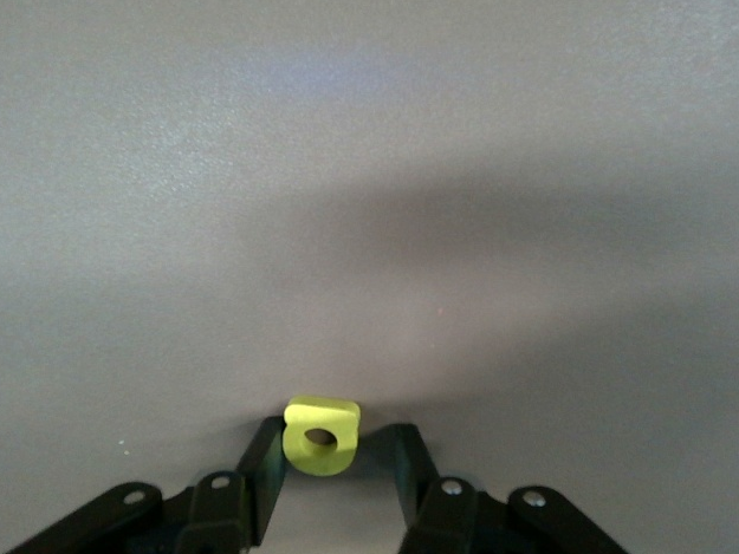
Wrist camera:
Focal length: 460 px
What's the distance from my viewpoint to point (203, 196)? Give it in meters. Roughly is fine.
~0.14 m.

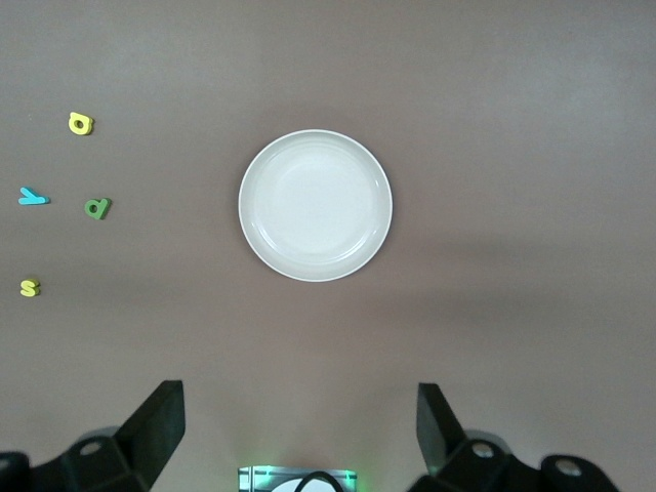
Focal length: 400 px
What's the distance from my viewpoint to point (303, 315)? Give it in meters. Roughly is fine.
~0.58 m.

